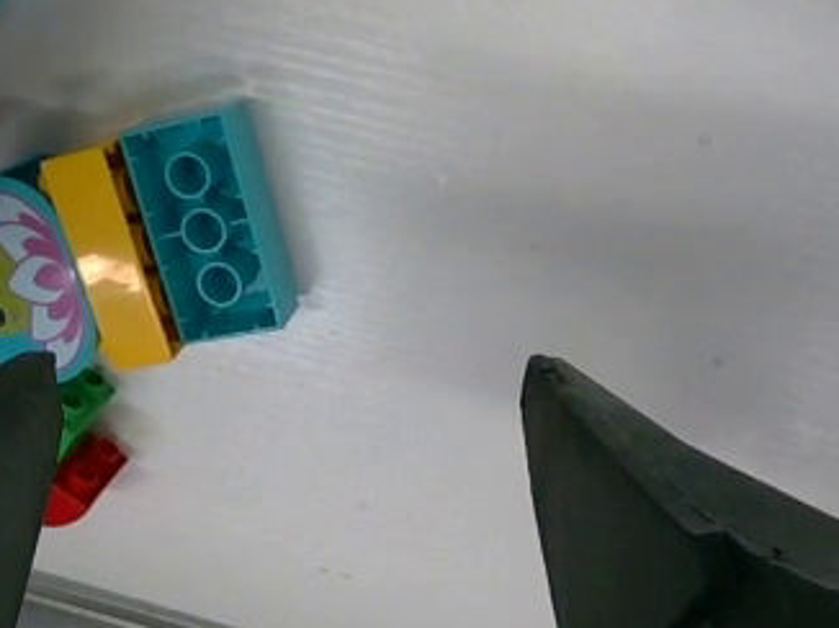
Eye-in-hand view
Prompt: What would you say the width of the yellow lego at pixel <88, 189> is, in cm? Digits only.
Response: 2.0

Prompt: What size is the yellow lego at pixel <88, 189> along its longest edge, in cm? Digits only.
Response: 6.4

Prompt: How far back from the lens is the yellow lego at pixel <88, 189>, in cm? Digits only.
Response: 27.4

